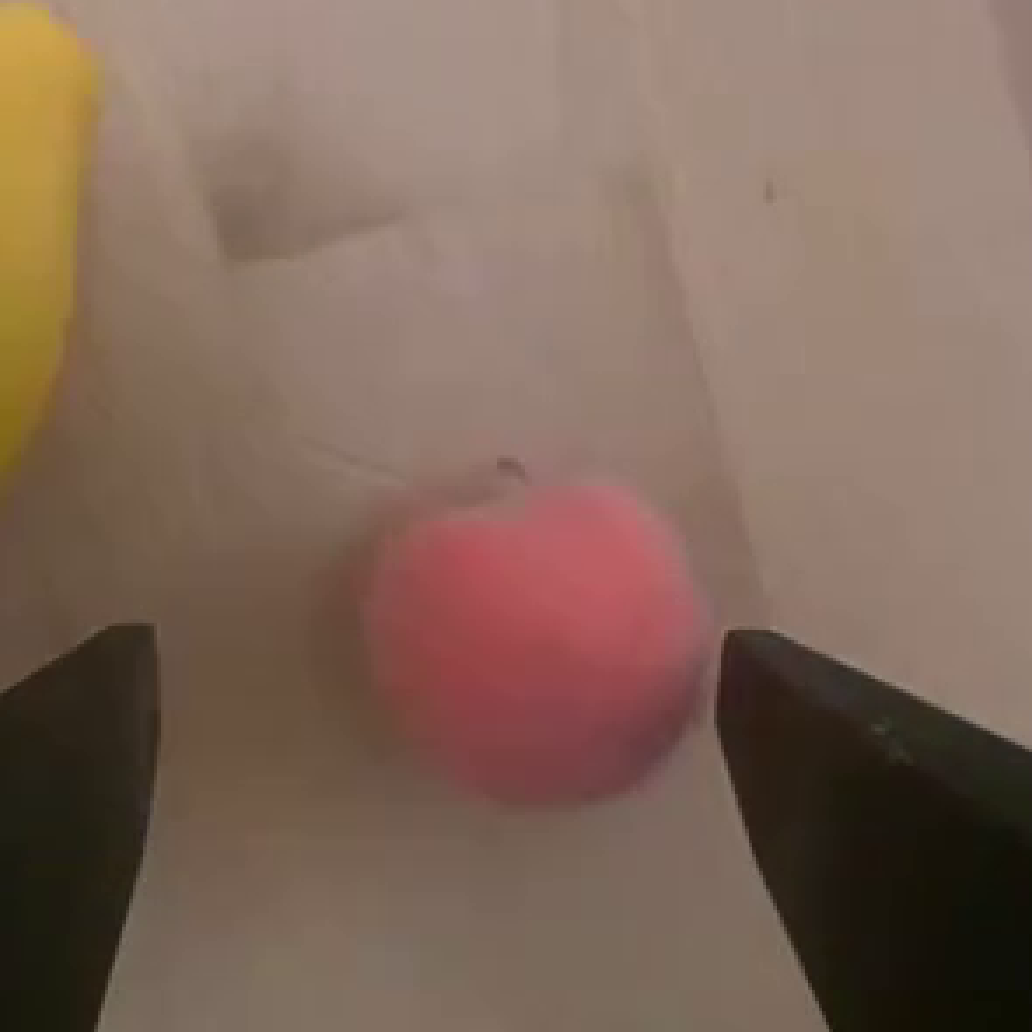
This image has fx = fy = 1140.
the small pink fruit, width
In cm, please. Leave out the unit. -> 3.4
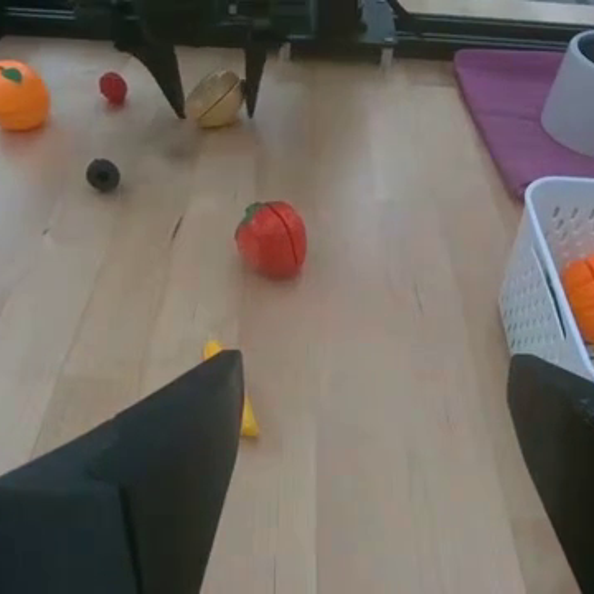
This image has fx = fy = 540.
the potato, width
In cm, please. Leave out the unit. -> 4.5
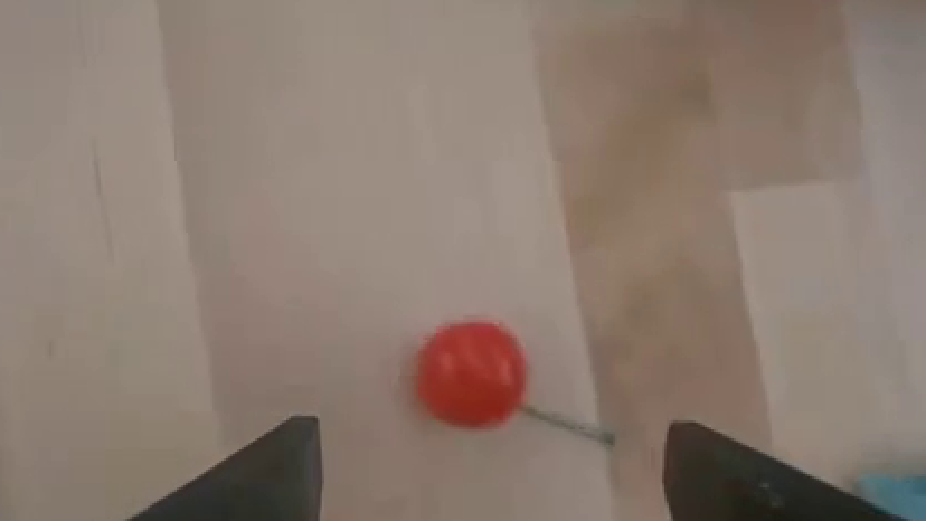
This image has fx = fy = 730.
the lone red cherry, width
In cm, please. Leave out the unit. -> 2.7
